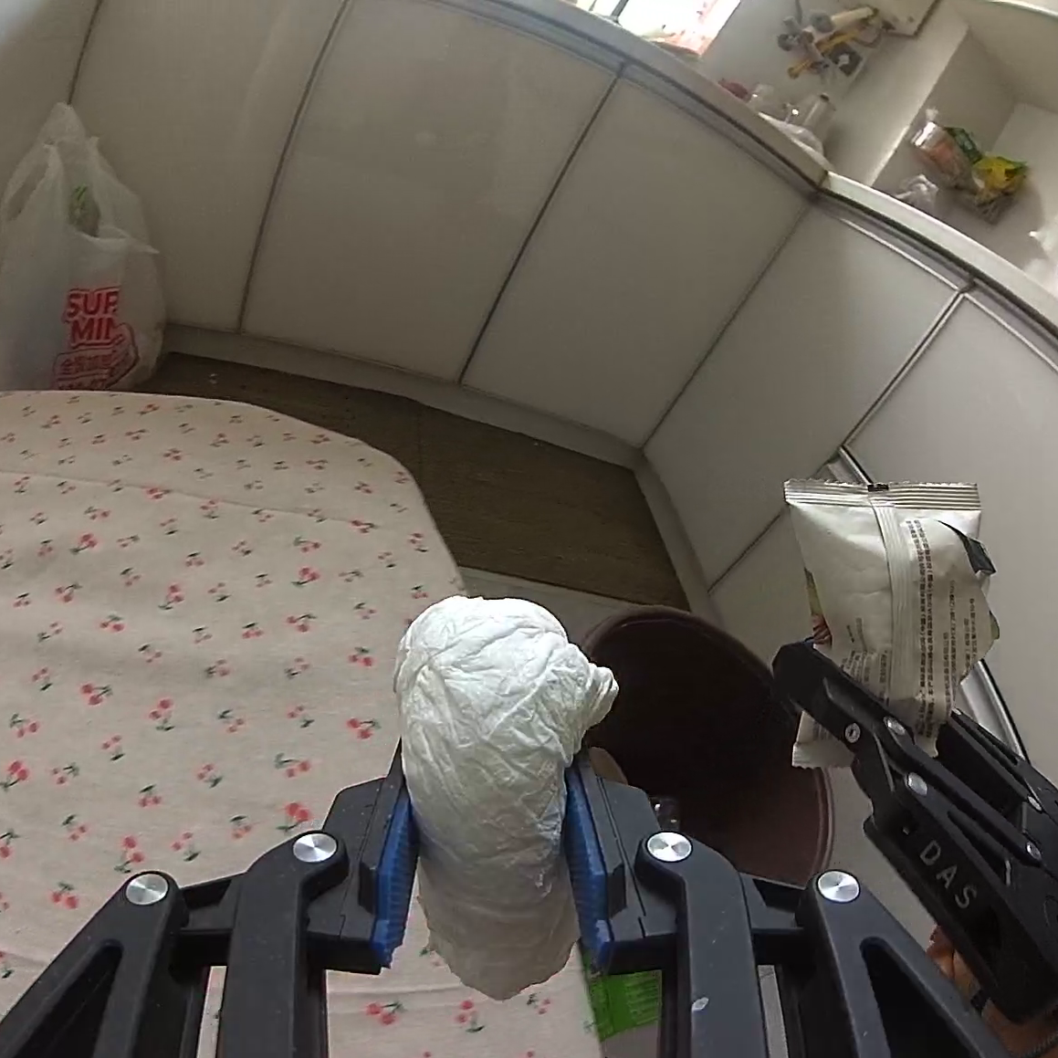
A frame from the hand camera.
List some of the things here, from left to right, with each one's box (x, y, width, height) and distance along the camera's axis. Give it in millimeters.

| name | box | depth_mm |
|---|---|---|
| brown trash bin | [581, 607, 251, 277] | 492 |
| green plastic package | [586, 970, 75, 71] | 473 |

